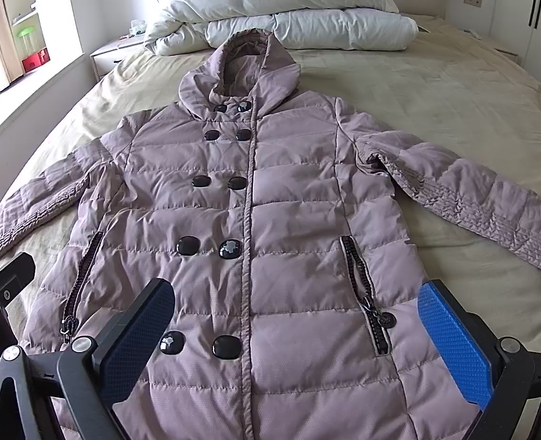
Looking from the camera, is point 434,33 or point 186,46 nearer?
point 186,46

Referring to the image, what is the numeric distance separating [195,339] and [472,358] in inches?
9.31

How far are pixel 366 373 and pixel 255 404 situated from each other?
0.312 feet

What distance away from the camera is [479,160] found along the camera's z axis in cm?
43.1

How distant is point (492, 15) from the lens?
1.376 meters

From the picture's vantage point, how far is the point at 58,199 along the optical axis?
1.250 feet

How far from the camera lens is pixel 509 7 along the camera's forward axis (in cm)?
114.5

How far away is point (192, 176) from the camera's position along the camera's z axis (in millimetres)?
398

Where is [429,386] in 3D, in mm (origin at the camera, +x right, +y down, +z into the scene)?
(127, 141, 189)

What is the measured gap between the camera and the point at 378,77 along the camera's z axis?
670 millimetres

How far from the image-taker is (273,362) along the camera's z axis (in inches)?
9.19

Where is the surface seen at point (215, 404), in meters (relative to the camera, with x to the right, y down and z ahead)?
(-0.048, 0.152, 0.206)

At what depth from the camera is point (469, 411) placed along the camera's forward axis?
165mm

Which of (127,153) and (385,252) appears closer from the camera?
(385,252)

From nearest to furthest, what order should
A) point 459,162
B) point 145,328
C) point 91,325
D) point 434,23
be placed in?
point 145,328
point 91,325
point 459,162
point 434,23

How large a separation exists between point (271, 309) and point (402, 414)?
0.152m

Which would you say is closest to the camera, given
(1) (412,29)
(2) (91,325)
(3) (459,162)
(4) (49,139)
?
(2) (91,325)

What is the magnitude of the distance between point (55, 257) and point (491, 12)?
2770mm

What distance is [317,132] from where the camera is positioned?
1.457ft

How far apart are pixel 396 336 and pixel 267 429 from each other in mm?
139

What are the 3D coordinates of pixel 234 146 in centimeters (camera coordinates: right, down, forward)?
(-5.6, -11.1, 43.9)

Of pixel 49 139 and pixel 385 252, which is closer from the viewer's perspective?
pixel 385 252

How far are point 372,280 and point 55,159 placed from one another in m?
0.644
